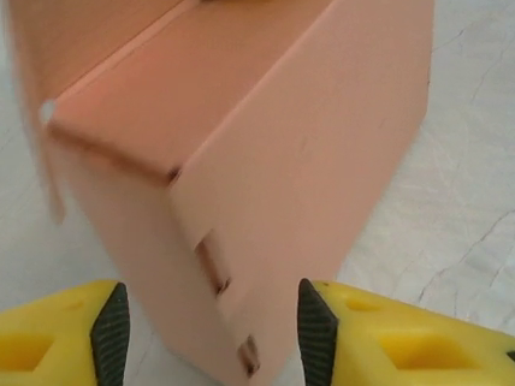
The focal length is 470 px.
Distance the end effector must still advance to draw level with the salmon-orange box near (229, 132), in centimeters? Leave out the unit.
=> 1.5
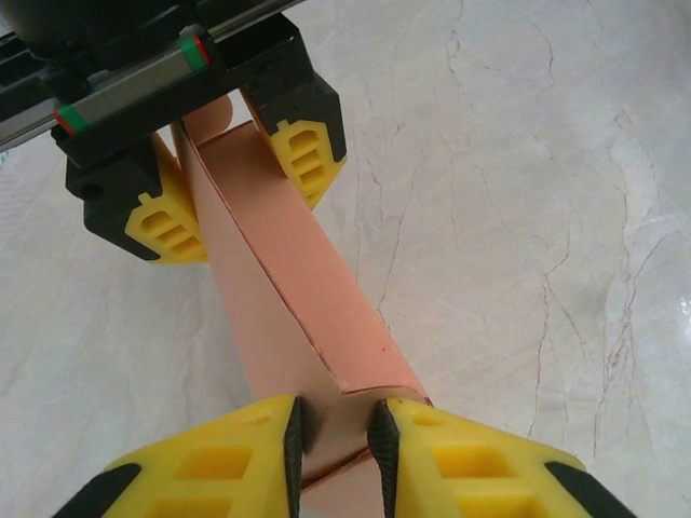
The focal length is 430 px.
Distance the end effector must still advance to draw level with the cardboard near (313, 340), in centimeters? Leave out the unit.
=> 1.8
